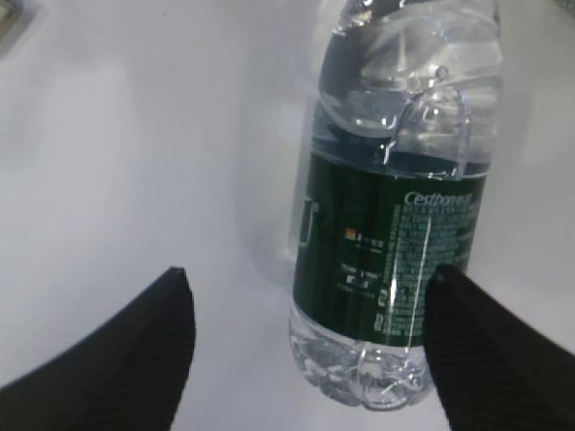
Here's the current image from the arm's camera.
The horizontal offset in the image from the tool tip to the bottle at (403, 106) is 1 in to the right.
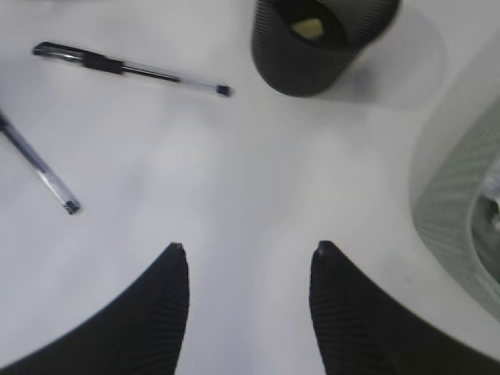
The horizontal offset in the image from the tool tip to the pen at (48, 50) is 6 in to the left.
